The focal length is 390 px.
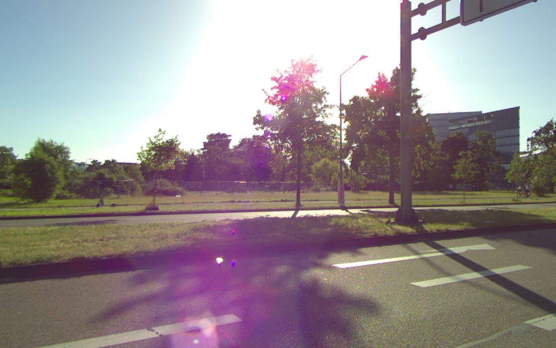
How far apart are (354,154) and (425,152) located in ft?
20.8

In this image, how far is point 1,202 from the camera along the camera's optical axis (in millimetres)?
24200

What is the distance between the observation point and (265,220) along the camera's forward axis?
445 inches

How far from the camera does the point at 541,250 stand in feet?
28.9

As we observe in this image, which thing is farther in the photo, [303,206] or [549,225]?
[303,206]

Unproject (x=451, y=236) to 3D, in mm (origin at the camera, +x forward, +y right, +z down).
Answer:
(10667, 4573, 1574)

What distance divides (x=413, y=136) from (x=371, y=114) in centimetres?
394

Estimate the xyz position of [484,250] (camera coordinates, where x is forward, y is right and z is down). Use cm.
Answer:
(857, 434, 156)

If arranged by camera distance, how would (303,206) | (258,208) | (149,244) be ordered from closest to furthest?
(149,244)
(258,208)
(303,206)

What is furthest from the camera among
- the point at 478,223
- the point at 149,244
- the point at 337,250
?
the point at 478,223

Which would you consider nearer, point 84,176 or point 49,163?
point 49,163

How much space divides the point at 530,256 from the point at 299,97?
1877cm

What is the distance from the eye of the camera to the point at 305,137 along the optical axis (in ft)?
90.0

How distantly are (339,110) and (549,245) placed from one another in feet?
81.4

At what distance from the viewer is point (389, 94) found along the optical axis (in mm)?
30774

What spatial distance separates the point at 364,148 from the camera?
1313 inches

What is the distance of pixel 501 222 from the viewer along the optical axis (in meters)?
12.8

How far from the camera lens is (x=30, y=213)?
17360 millimetres

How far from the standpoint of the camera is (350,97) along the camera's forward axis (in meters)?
33.2

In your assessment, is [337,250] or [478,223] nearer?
[337,250]

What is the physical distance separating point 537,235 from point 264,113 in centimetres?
1880

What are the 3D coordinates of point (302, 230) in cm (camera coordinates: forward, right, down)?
(918, 55, 126)

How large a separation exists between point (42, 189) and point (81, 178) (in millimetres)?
20129
